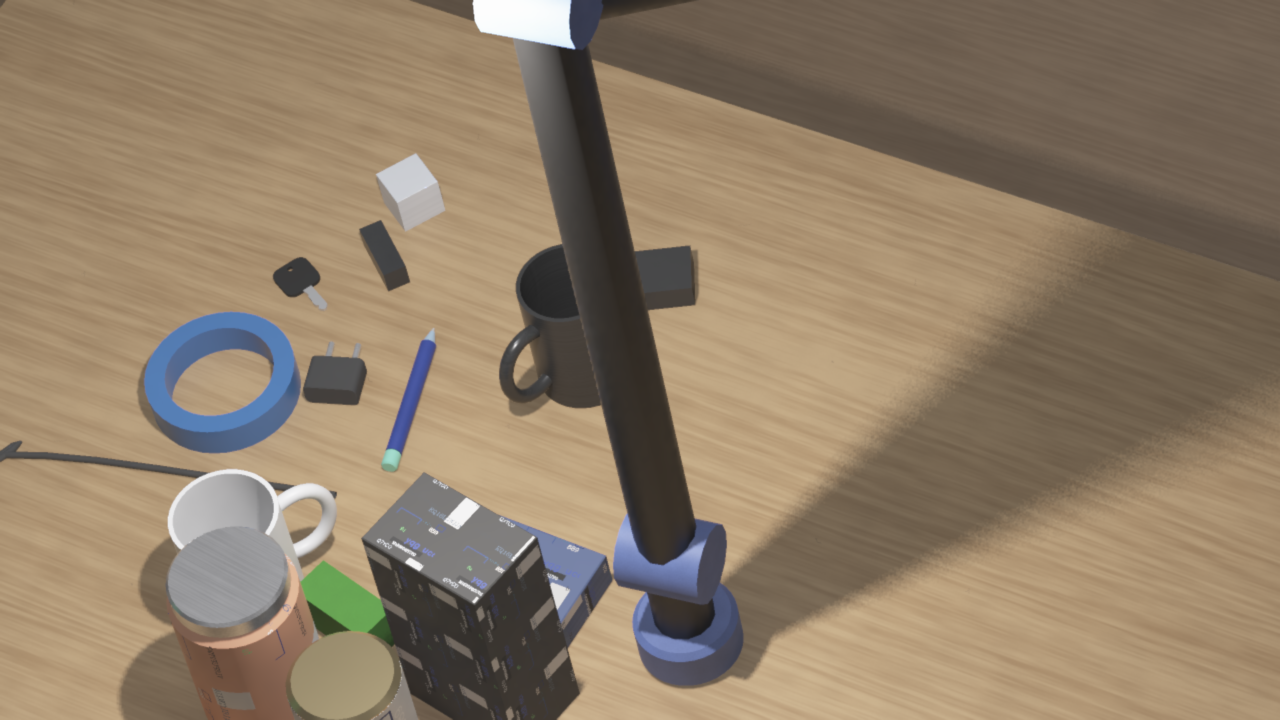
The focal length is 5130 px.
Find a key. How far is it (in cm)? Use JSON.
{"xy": [299, 281], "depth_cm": 356.8}
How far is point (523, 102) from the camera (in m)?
3.645
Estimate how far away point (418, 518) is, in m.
3.208
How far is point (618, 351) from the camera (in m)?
3.062
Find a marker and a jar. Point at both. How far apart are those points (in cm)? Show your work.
Marker: at (409, 403), depth ≈ 347.6 cm
Jar: at (238, 621), depth ≈ 322.7 cm
Gap in the image plane ≈ 16.6 cm
Depth gap = 347.6 − 322.7 = 24.9 cm
Total distance = √(gap in the image plane² + depth gap²) = √(16.6² + 24.9²) = 29.9 cm
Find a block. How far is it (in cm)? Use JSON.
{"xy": [384, 255], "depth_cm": 355.2}
